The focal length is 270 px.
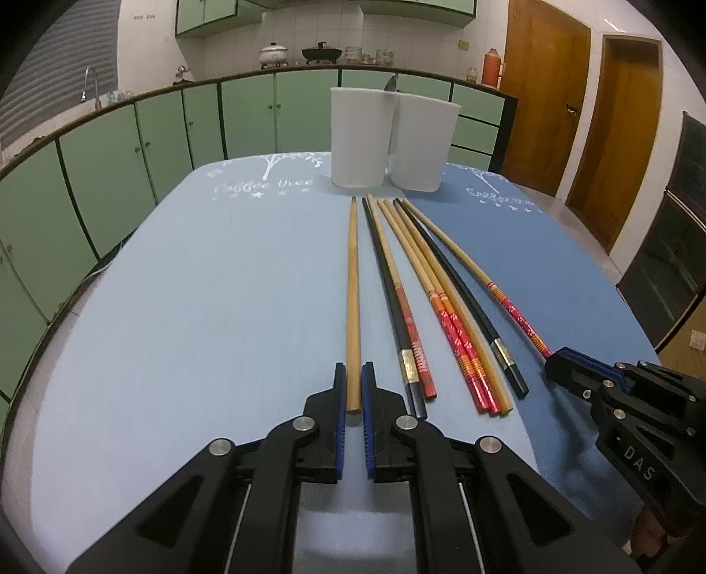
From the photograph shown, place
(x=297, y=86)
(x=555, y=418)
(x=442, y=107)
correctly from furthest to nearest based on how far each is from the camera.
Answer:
(x=297, y=86) > (x=442, y=107) > (x=555, y=418)

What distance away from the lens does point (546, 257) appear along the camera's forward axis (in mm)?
239

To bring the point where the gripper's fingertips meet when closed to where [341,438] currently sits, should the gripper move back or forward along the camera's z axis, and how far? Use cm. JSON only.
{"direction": "back", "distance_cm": 5.3}

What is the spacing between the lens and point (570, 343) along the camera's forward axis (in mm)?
159

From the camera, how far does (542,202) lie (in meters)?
1.852

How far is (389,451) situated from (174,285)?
19.2 cm

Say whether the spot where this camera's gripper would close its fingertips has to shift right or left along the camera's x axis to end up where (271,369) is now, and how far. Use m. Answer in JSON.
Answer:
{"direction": "left", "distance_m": 0.044}

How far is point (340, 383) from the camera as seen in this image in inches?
4.13

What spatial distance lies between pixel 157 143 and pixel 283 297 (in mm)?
1647

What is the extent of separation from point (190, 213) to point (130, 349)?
18.6 cm

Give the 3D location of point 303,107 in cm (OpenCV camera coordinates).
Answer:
(-35.0, -134.7, 151.6)

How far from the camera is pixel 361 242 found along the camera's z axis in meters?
0.224

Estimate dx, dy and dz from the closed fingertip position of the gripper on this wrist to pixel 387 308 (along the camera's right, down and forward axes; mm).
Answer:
(22, -30, 44)

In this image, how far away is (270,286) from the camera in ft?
0.597

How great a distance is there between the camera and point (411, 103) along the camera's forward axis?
0.758ft

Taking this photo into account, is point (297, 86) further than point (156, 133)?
Yes

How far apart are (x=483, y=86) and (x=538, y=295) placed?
1844 mm

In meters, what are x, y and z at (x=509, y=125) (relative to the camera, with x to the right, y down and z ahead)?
(1.072, -1.201, 1.337)

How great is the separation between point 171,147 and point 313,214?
5.418 feet

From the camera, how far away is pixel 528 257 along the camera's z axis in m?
0.235

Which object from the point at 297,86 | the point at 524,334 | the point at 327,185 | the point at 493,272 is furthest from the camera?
the point at 297,86

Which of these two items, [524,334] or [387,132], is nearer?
[524,334]

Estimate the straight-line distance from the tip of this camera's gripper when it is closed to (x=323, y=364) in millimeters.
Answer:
20

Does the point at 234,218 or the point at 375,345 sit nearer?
the point at 375,345

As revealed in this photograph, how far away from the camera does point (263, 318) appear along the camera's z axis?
0.162m

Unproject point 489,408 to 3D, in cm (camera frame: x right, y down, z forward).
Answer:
(7.2, 5.7, 12.3)

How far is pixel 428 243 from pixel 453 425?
0.157 metres
